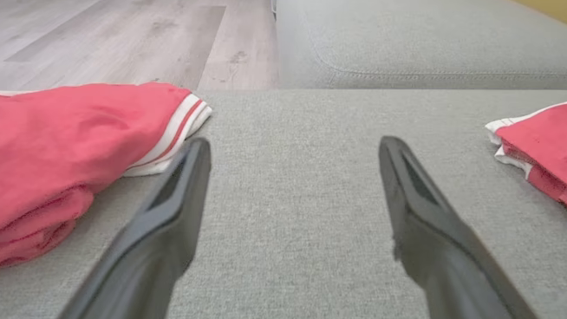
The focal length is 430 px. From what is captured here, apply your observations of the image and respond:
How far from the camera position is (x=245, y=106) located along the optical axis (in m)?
0.399

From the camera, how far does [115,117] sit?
29.1 cm

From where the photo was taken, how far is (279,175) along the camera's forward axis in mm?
295

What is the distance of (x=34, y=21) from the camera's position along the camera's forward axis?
196.7cm

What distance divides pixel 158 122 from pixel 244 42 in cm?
152.7

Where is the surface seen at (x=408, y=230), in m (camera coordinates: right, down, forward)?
(0.025, 0.014, 0.085)

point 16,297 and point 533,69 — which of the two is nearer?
point 16,297

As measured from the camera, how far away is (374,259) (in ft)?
0.761

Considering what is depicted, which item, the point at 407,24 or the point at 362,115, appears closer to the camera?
the point at 362,115

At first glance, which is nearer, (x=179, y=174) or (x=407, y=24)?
(x=179, y=174)

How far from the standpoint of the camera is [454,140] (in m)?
0.333

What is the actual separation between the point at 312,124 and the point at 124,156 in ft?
0.520

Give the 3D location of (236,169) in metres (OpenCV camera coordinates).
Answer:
(-0.033, 0.006, 0.301)

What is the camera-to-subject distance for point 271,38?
1.796 m

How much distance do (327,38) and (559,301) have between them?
22.33 inches

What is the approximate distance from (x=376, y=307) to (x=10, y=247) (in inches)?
7.27

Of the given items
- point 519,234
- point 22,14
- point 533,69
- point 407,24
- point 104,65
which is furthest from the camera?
point 22,14

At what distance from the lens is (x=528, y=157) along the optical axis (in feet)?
0.912

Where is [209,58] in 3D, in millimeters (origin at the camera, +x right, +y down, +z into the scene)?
(-280, -384, 1584)

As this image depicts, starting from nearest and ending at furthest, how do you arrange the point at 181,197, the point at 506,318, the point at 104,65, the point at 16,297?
the point at 506,318 → the point at 181,197 → the point at 16,297 → the point at 104,65

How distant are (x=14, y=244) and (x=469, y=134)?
0.320 m

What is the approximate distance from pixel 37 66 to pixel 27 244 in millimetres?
1516

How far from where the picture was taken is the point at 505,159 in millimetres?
305
